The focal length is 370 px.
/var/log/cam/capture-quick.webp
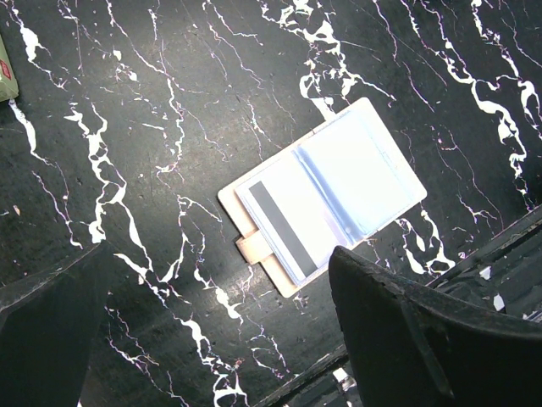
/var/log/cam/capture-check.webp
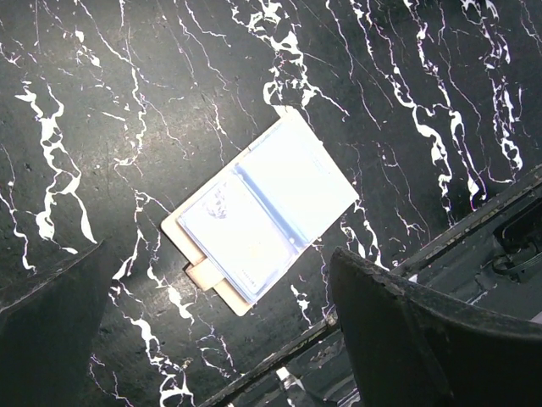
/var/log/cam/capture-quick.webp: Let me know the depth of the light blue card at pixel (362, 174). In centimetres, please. approximately 31.2 cm
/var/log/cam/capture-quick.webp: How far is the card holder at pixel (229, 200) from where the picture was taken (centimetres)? approximately 29.9 cm
